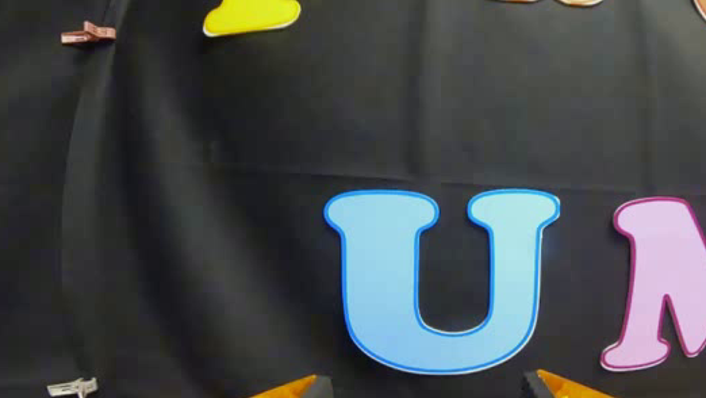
### Which is farther away in this picture, the point at column 130, row 140 or the point at column 382, row 115?
[A] the point at column 130, row 140 [B] the point at column 382, row 115
A

### Estimate the camera's range to the point at column 475, row 81.
[A] 58 centimetres [B] 106 centimetres [C] 192 centimetres [D] 349 centimetres
A

### Depth of the point at column 563, row 15 from the viewer?
[A] 56 centimetres [B] 130 centimetres [C] 36 centimetres [D] 85 centimetres
A

### So how far away from us is the point at column 345, row 99 in this picture?
[A] 62 centimetres [B] 119 centimetres
A

### How far is the point at column 130, row 140 away from the point at column 181, row 344?
[A] 41 centimetres [B] 21 centimetres [C] 77 centimetres [D] 11 centimetres
A

### Quick sanity check: the point at column 181, row 344 more than 48 centimetres out from the camera?
[A] No [B] Yes
B

### Depth to the point at column 326, row 149, please.
[A] 62 centimetres [B] 180 centimetres [C] 37 centimetres [D] 106 centimetres
A

